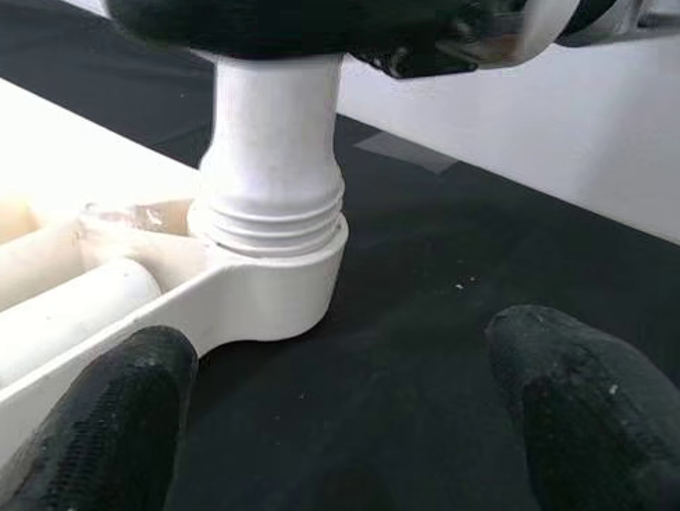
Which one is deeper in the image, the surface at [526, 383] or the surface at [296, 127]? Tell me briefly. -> The surface at [296, 127].
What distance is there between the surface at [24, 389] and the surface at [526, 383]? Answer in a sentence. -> It's about 11.7 cm.
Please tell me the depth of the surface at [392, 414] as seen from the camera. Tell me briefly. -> Estimated at 20.1 cm.
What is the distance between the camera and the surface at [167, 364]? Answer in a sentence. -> It's about 8.7 cm away.
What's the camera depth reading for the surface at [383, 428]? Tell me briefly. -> Close to 19.6 cm.
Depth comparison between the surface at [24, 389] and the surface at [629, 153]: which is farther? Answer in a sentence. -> The more distant is the surface at [629, 153].
